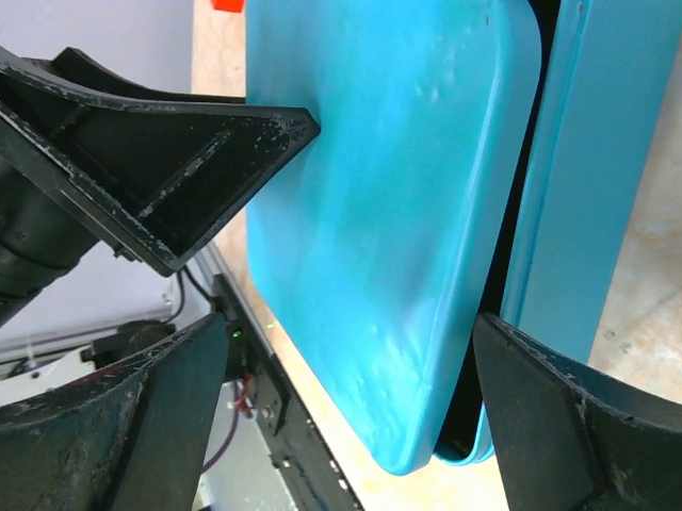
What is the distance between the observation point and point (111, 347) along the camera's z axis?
1.448ft

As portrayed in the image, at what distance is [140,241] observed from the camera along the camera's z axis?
17.4 centimetres

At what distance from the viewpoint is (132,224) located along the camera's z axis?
171 mm

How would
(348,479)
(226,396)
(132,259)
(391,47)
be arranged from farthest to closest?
(226,396) > (348,479) > (132,259) > (391,47)

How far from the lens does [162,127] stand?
17.5 centimetres

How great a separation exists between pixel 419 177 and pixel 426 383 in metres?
0.069

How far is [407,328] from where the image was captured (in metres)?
0.159

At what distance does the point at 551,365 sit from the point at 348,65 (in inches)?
5.05

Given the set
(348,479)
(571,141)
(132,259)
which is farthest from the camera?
(348,479)

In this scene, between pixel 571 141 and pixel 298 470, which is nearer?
pixel 571 141

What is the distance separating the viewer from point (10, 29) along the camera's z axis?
0.496 meters

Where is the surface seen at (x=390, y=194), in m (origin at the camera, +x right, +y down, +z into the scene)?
(0.017, -0.021, 0.159)

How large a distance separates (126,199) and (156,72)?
484mm

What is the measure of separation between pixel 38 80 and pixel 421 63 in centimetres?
12.2

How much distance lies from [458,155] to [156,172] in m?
0.115

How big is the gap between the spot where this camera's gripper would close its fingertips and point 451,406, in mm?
53

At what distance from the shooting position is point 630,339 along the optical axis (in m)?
0.164

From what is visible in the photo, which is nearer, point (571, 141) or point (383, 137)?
point (571, 141)

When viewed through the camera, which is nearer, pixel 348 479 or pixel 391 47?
pixel 391 47

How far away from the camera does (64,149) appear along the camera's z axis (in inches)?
6.36

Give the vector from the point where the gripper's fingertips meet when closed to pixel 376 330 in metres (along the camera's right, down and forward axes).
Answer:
(0.010, 0.007, 0.027)

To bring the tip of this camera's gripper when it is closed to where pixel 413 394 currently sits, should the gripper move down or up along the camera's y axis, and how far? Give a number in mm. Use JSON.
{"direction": "down", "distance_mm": 28}

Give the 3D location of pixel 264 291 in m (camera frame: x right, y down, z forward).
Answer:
(-0.045, 0.021, 0.275)

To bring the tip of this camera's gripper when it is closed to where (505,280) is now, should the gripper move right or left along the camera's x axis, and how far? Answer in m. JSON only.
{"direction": "right", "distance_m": 0.049}

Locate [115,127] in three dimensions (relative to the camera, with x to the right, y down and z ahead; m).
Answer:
(-0.082, -0.047, 0.171)

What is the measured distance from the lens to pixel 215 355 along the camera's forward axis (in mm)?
136

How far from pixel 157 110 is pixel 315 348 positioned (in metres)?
0.125
